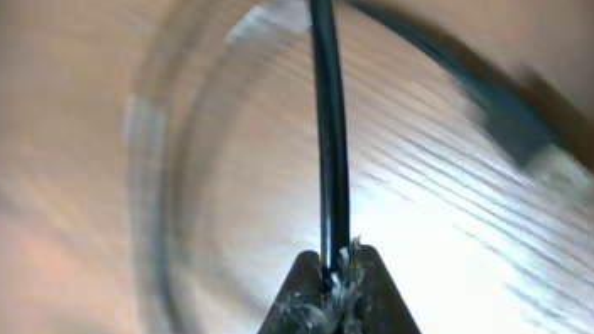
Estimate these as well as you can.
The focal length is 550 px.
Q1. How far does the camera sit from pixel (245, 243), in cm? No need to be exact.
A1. Somewhere near 19 cm.

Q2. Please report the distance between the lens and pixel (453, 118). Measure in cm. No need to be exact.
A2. The camera is 15 cm from pixel (453, 118).

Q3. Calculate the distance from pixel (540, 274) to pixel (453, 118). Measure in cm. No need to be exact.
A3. 5 cm or so.

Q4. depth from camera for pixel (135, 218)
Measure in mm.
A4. I'd say 224 mm.

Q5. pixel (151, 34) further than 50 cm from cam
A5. no

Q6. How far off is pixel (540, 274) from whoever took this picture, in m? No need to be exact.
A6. 0.14 m from the camera.

